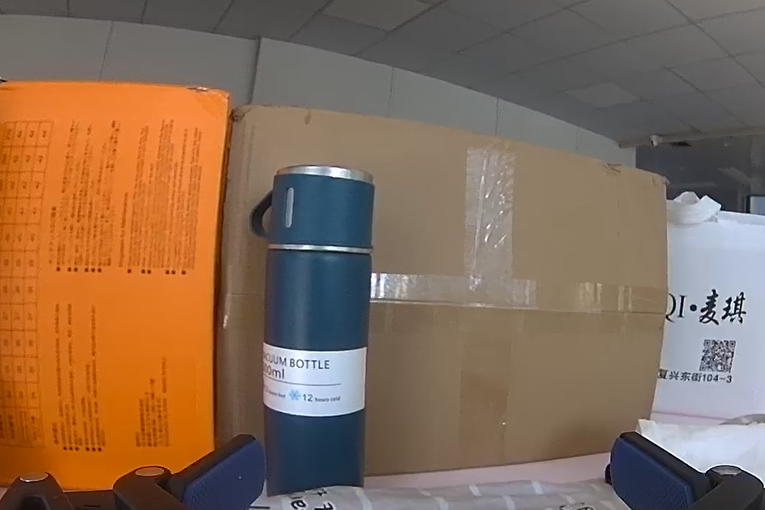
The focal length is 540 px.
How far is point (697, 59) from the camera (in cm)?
332.4
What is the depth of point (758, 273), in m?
0.551
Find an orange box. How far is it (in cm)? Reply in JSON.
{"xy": [88, 282], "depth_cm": 29.7}
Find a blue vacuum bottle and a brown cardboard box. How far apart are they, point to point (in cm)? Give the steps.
Blue vacuum bottle: pixel (317, 332), depth ~ 29.7 cm
Brown cardboard box: pixel (510, 318), depth ~ 43.5 cm
Offset in the image plane ~ 12.7 cm
Depth offset = 43.5 - 29.7 = 13.8 cm
Straight-line distance = sqrt(offset in the image plane**2 + depth offset**2) = sqrt(12.7**2 + 13.8**2) = 18.8 cm
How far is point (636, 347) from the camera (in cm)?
48.8
